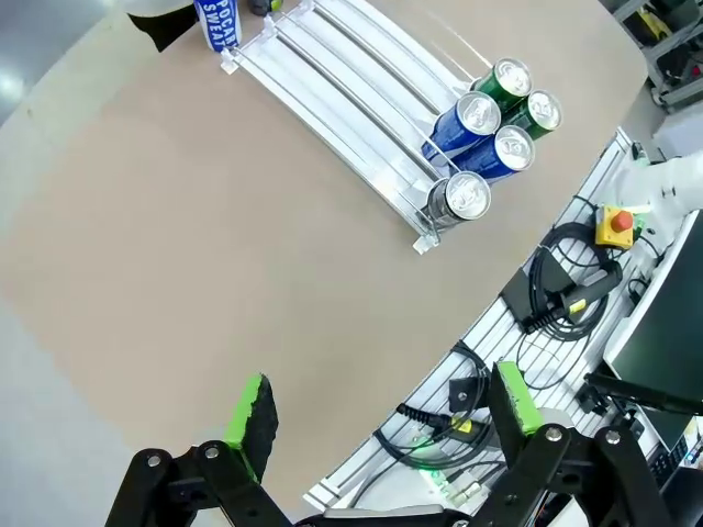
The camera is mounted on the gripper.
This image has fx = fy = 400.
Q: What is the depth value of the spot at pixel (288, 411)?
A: 19.6 in
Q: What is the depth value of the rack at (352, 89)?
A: 20.0 in
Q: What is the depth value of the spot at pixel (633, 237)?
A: 26.8 in
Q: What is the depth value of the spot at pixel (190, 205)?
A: 19.1 in
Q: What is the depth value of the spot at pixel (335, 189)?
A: 20.1 in
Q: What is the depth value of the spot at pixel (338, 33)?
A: 20.0 in
